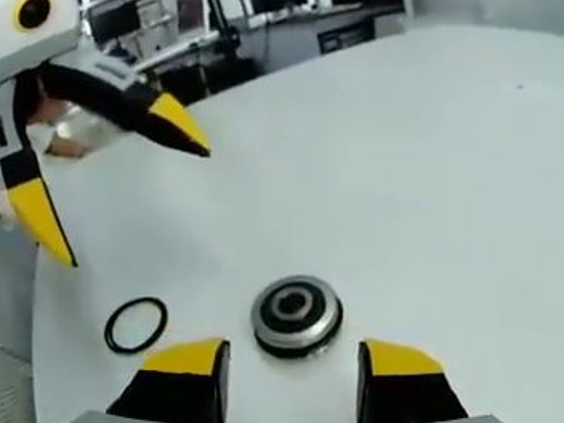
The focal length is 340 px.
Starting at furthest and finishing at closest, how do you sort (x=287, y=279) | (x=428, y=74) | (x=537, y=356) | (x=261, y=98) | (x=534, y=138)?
(x=261, y=98)
(x=428, y=74)
(x=534, y=138)
(x=287, y=279)
(x=537, y=356)

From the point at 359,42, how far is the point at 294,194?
2.097 meters

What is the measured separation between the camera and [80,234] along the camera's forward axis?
0.297 metres

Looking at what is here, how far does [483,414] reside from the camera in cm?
10.4

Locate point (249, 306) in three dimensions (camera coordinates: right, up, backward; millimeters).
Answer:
(-19, -55, -188)

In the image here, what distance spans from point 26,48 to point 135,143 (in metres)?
0.367

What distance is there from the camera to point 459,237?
0.620 feet

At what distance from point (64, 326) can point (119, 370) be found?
0.071 metres

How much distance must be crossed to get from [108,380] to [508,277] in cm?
22.8

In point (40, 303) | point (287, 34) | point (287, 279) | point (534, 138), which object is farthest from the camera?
point (287, 34)

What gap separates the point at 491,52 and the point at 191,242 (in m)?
0.661

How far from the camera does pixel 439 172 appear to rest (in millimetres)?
251

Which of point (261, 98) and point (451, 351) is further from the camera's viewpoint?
point (261, 98)

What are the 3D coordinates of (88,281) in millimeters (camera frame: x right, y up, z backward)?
(-152, -59, -234)

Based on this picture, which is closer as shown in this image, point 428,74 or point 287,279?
point 287,279

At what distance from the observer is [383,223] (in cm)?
21.9

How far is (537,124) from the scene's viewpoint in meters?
0.273

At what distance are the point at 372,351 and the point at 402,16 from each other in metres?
2.183

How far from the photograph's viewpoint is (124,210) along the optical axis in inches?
12.53

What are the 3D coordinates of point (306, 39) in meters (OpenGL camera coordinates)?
(0.157, 1.095, -1.961)

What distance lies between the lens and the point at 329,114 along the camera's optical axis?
40.4 centimetres

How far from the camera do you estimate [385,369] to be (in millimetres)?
85

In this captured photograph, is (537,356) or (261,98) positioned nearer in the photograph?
(537,356)
